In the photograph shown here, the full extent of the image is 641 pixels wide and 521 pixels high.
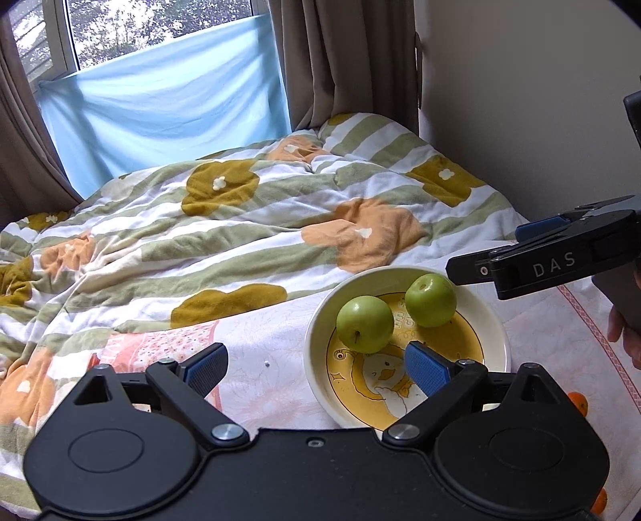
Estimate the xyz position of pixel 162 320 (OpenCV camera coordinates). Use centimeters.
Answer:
(-33.3, 9.1, 58.7)

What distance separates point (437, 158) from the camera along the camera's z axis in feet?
2.862

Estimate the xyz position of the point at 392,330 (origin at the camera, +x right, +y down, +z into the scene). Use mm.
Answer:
(73, 49, 273)

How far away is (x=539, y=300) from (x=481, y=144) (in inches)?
35.10

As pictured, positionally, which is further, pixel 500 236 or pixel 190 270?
pixel 190 270

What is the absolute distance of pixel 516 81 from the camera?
2.093 feet

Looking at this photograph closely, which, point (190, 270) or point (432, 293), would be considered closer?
point (432, 293)

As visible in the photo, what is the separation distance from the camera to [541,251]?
106 millimetres

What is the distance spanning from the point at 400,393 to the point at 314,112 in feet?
3.718

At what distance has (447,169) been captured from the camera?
0.819 metres

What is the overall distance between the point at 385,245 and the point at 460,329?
1.272 feet

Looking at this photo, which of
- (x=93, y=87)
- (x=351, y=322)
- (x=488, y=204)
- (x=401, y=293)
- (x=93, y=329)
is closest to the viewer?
(x=351, y=322)

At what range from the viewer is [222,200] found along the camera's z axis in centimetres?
81.4

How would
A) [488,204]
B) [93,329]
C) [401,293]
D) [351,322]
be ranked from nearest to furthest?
[351,322]
[401,293]
[93,329]
[488,204]

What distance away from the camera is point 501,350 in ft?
0.795

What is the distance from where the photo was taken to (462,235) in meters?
0.641

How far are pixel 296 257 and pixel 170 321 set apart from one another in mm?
308

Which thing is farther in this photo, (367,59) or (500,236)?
(367,59)

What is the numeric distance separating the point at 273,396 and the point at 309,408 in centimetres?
3.7

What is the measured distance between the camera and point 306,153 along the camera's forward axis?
1008 mm

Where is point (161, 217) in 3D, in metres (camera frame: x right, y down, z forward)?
(-0.470, -0.188, 0.813)

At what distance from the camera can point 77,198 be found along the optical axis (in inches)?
42.25

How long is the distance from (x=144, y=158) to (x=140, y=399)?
1.467m
